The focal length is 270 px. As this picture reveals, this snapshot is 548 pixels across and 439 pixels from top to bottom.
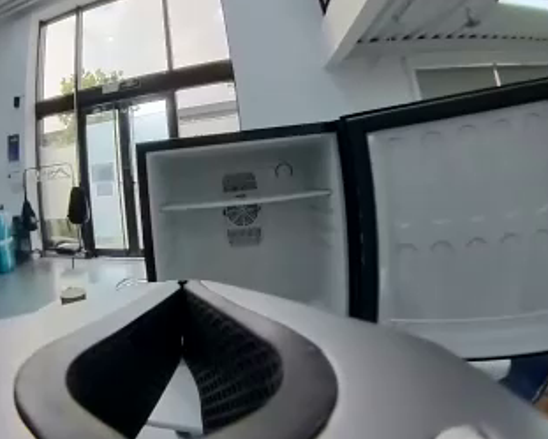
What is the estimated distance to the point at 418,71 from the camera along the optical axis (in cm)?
321.0

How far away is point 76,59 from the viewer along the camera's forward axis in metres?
2.955

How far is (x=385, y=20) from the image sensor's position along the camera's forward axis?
7.747 feet

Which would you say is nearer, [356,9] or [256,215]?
[256,215]

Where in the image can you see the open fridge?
(259,208)

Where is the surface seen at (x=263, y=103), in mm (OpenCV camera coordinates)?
(-76, -1403, 3096)

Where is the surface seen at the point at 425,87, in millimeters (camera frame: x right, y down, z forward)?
(2108, -1588, 3262)

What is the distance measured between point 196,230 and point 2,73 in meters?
5.369

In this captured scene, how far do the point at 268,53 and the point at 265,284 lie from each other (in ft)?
10.358

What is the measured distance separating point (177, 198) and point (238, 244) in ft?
0.673

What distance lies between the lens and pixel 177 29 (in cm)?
305.8

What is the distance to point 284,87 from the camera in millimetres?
3076

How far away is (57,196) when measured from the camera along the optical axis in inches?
131.86

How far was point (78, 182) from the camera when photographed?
10.977ft

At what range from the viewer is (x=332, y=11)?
241.0 cm

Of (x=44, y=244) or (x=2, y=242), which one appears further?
(x=44, y=244)

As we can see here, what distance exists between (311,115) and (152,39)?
8.501 feet

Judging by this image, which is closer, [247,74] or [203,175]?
[203,175]
